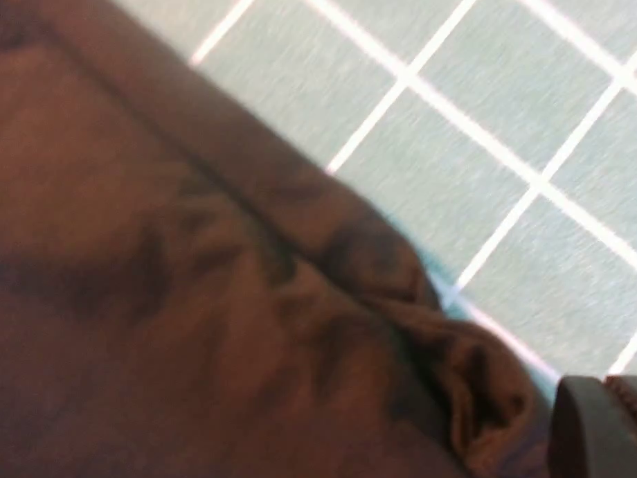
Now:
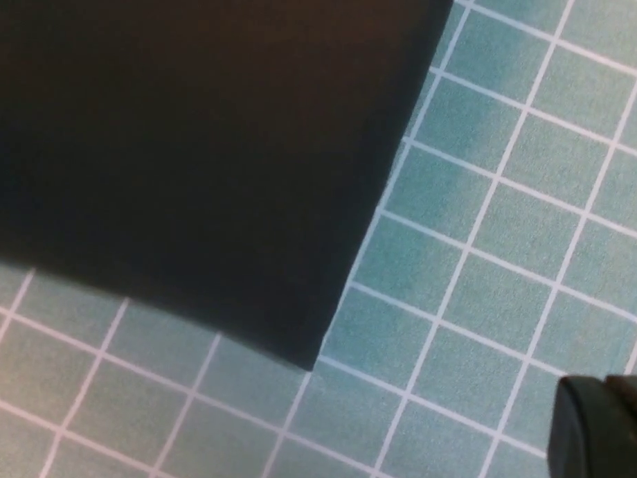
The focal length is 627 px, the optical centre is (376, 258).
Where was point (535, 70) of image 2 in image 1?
out of view
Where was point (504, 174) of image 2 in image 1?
out of view
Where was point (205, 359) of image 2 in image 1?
out of view
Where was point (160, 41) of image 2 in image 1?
out of view
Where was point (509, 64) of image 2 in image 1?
out of view
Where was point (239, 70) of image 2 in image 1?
out of view
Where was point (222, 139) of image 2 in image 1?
out of view
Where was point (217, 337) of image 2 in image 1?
out of view
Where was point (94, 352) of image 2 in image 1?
out of view
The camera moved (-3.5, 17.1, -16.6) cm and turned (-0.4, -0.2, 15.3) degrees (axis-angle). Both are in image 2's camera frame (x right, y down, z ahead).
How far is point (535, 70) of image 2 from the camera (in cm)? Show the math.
In image 1: out of view, so can't triangulate
Estimated depth: about 32.5 cm
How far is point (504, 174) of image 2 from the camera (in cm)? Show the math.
In image 1: out of view, so can't triangulate
Estimated depth: about 31.8 cm
